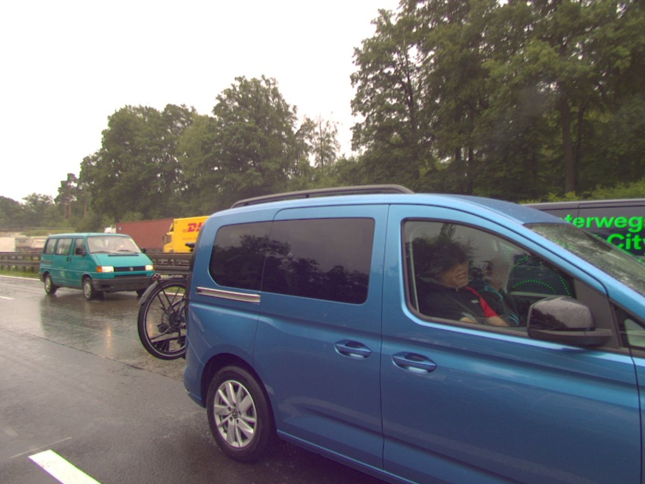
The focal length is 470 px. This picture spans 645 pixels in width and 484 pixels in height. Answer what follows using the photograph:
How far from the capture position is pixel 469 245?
2.33 meters

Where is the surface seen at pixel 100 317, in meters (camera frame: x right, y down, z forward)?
(-6.16, 2.03, 12.67)

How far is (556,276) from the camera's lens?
2.08 meters

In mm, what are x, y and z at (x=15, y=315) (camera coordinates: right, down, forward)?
(-6736, 1567, 9927)

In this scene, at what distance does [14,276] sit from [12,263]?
205 cm

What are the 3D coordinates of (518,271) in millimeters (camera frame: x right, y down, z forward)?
(882, 130, 2186)

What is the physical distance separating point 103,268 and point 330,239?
39.2 ft

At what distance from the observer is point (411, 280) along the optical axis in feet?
8.80

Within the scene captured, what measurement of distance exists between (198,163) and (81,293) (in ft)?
172

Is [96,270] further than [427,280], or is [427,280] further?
[96,270]

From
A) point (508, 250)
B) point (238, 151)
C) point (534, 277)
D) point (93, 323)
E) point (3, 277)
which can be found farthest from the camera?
point (238, 151)

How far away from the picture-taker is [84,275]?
502 inches

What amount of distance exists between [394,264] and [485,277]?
0.60 meters

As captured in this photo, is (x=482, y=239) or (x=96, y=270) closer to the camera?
(x=482, y=239)

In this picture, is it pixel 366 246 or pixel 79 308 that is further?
pixel 79 308

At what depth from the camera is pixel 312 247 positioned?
2799 mm

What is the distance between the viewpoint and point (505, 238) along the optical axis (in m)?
2.27

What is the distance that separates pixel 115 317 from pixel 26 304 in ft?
7.37

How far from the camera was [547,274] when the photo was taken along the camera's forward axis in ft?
6.78

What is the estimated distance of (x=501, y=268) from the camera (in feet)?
7.28

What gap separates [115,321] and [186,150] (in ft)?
201

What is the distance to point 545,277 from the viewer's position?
6.95 ft

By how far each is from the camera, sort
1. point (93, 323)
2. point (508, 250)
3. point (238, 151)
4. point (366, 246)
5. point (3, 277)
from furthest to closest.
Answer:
point (238, 151)
point (3, 277)
point (93, 323)
point (366, 246)
point (508, 250)
